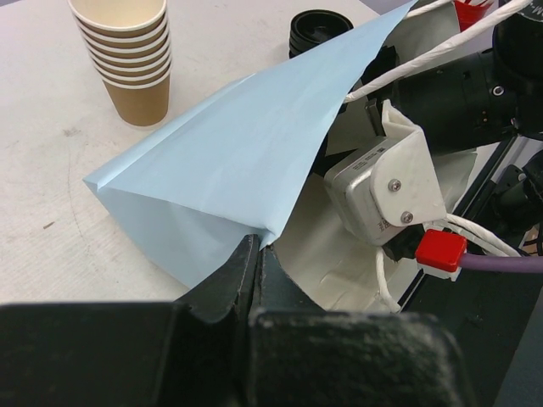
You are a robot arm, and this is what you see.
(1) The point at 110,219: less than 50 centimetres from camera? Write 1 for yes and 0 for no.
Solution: 1
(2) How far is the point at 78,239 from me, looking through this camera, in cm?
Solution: Maybe 36.8 centimetres.
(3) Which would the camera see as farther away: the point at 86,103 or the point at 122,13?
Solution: The farther one is the point at 86,103.
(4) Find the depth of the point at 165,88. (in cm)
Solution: The point at 165,88 sits about 40.6 centimetres away.
